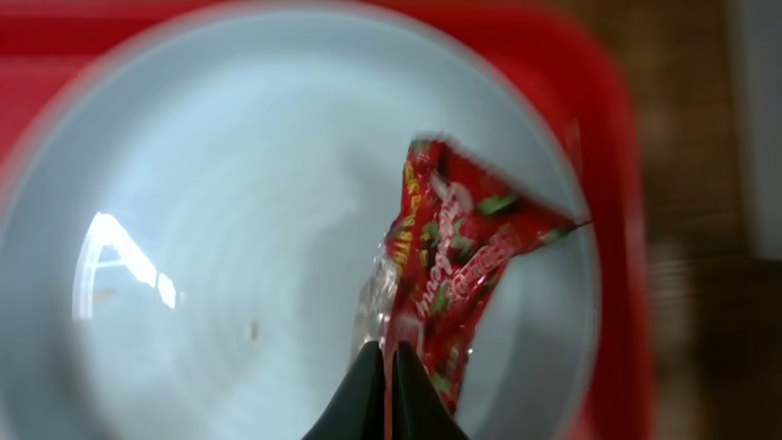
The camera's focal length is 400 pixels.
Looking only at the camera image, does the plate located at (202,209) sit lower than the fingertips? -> no
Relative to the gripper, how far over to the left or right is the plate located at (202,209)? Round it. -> left: 6 cm
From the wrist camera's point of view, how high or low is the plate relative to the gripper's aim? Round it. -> up: 2 cm
